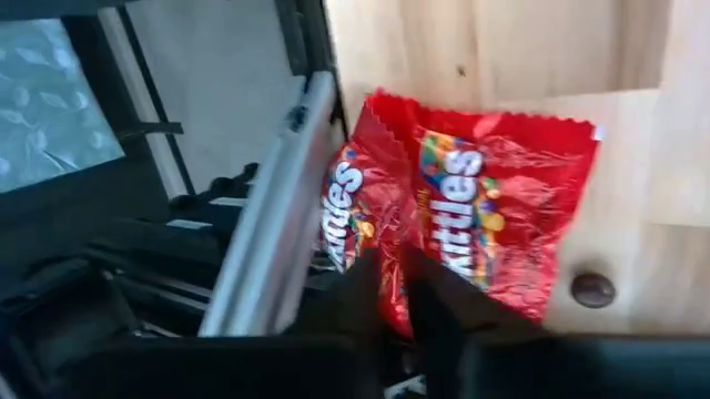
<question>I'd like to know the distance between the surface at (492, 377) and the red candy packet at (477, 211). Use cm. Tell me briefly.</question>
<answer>It's about 6 centimeters.</answer>
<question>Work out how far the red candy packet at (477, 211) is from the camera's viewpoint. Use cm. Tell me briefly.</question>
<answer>The red candy packet at (477, 211) sits about 11 centimeters away.</answer>
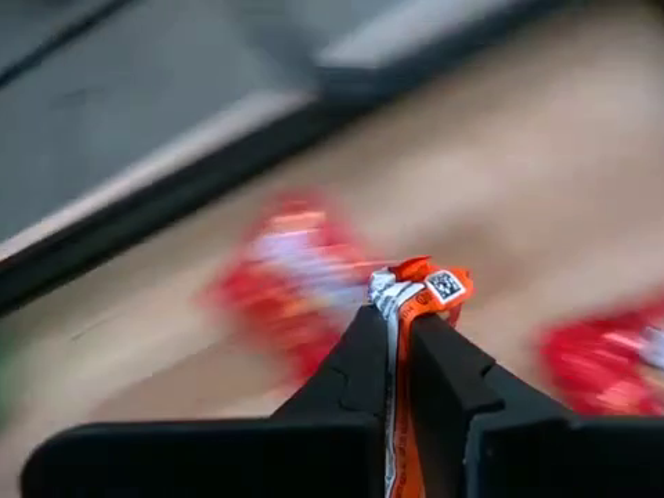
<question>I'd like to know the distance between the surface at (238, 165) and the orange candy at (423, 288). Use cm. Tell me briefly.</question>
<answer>It's about 14 centimeters.</answer>
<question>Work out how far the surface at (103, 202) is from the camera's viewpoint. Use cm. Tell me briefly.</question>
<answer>The surface at (103, 202) sits about 24 centimeters away.</answer>
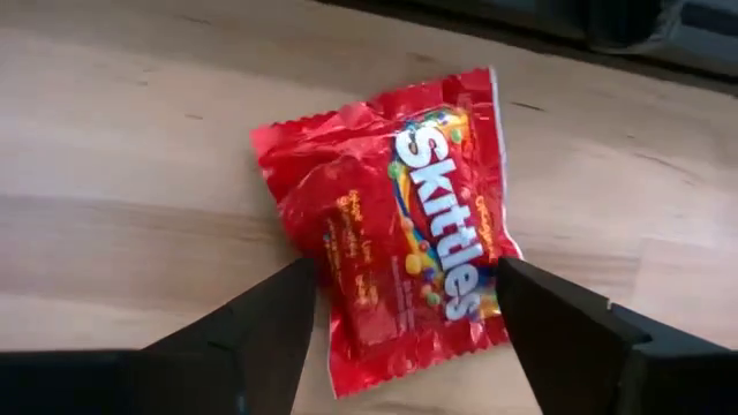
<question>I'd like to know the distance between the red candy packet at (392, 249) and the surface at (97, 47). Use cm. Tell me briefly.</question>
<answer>It's about 10 centimeters.</answer>
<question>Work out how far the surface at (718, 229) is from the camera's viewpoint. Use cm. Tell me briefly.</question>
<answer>The surface at (718, 229) sits about 13 centimeters away.</answer>
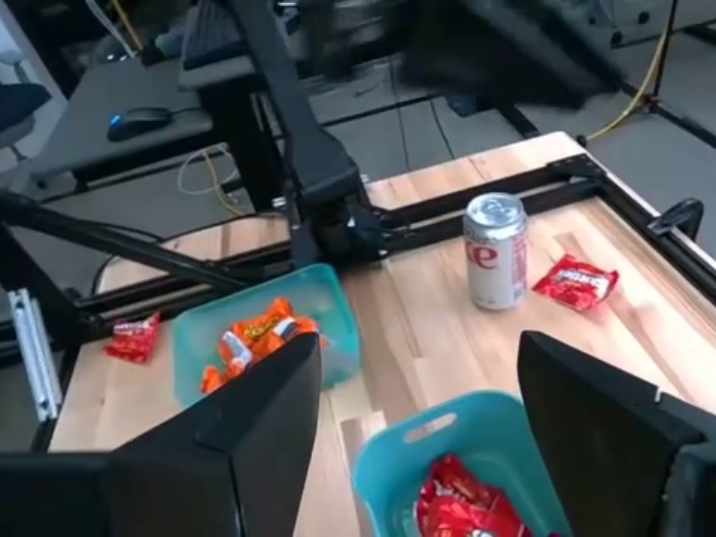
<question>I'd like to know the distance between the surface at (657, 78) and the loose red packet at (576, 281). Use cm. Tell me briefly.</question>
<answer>It's about 230 centimeters.</answer>
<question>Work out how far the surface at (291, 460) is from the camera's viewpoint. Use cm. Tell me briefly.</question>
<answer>The surface at (291, 460) sits about 8 centimeters away.</answer>
